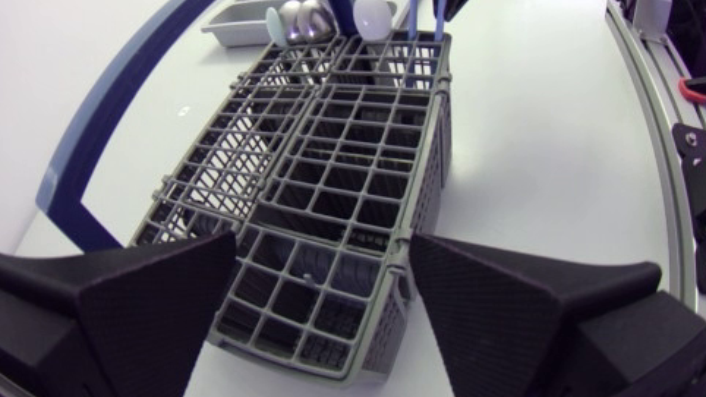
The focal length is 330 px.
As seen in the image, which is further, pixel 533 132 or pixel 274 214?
pixel 533 132

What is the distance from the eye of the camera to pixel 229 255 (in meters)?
0.101

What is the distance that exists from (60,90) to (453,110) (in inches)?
26.80

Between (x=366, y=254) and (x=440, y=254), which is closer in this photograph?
(x=440, y=254)

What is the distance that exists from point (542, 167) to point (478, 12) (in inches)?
11.52

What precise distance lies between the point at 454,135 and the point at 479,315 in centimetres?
26.5

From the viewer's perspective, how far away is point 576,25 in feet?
1.162

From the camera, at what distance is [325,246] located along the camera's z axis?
138 mm

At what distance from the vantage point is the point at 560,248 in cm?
22.3

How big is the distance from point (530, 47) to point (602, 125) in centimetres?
14.7

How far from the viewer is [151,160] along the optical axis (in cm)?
40.0

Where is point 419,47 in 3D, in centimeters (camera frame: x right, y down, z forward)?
(4.7, -10.0, 20.4)

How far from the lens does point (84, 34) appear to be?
1.430 feet

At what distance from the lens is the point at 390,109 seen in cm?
17.6

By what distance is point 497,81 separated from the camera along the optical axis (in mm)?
330

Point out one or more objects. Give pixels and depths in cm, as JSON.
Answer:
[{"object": "white spoon", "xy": [374, 15], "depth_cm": 19.8}]

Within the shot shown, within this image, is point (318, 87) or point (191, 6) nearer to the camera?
point (191, 6)

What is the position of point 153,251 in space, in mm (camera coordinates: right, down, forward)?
(-46, 14, 66)
